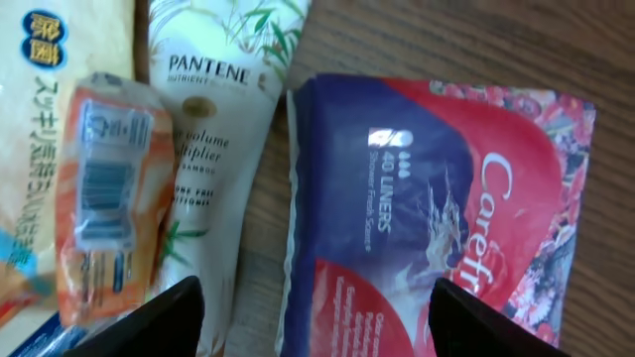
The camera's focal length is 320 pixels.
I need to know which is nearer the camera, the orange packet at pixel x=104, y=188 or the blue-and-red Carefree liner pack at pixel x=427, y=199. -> orange packet
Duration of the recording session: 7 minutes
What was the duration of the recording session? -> The recording session lasted 7 minutes.
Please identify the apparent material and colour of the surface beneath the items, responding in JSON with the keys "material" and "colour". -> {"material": "wood", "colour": "brown"}
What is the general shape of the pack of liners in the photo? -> The pack of liners is roughly rectangular.
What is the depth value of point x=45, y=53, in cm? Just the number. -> 11.3
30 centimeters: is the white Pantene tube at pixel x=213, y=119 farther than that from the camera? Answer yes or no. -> No.
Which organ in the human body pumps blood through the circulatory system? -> The heart pumps blood through the circulatory system.
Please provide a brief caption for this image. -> Assorted packaged products beneath a gripper
